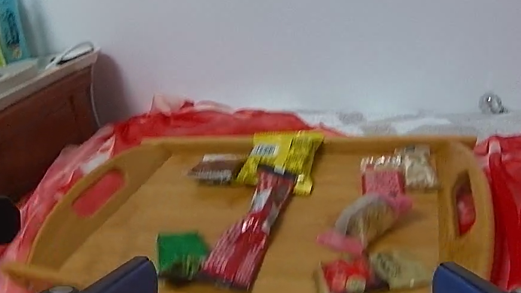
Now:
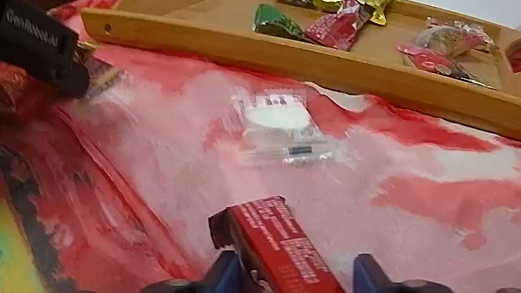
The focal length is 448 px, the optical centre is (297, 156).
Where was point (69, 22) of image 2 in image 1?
[6, 256]
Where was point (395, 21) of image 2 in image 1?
[326, 173]
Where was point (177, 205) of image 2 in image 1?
out of view
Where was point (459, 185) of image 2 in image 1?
out of view
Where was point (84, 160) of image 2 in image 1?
out of view
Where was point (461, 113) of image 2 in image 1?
out of view
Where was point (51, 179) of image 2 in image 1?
out of view
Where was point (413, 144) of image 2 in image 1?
out of view
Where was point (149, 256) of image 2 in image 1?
out of view
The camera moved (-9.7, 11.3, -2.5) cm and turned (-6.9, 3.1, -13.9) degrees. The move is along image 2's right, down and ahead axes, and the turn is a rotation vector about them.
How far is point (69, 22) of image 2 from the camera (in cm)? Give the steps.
Match in image 1: (6, 256)
Lens distortion: too large to triangulate
Depth ~ 38.4 cm
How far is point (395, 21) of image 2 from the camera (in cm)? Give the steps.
Match in image 1: (326, 173)
Lens distortion: too large to triangulate
Depth ~ 45.0 cm
